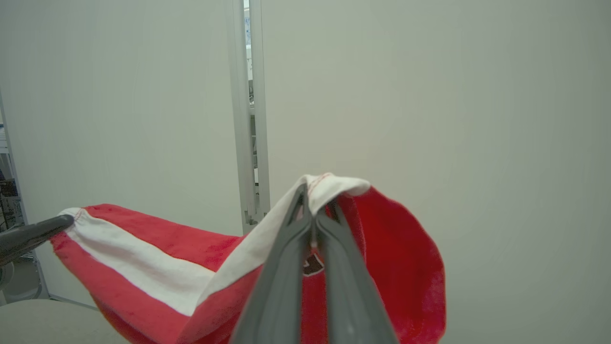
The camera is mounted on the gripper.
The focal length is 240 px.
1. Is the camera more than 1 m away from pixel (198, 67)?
no
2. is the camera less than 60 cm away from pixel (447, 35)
yes
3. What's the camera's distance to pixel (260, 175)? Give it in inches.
23.1 in
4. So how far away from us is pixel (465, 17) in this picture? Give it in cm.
41.9 cm
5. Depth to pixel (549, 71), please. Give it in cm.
40.1 cm
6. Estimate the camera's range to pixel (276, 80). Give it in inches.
21.0 in
